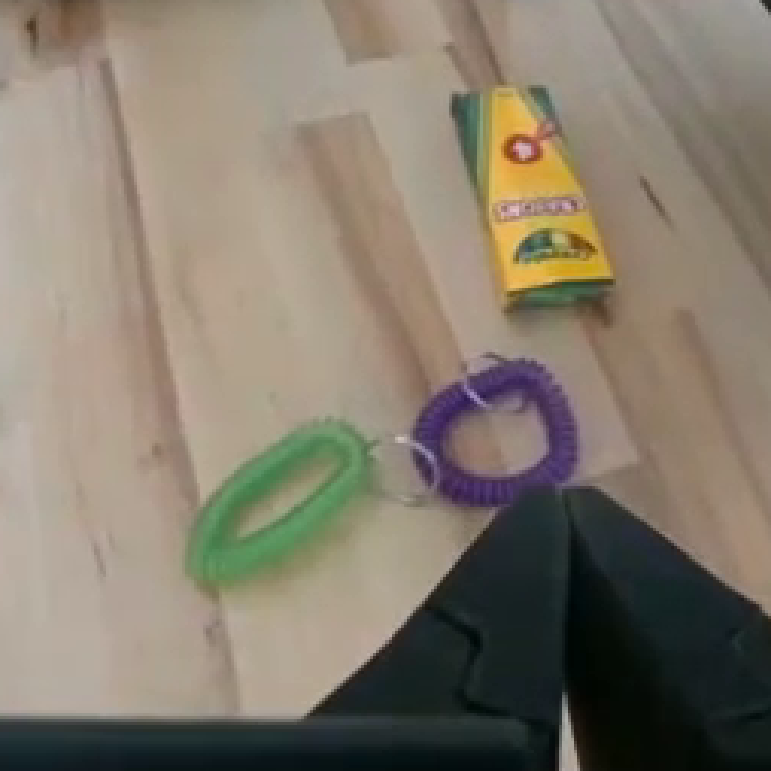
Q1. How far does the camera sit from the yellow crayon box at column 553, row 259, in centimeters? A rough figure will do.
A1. 33 cm

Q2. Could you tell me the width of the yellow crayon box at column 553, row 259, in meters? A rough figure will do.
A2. 0.04 m

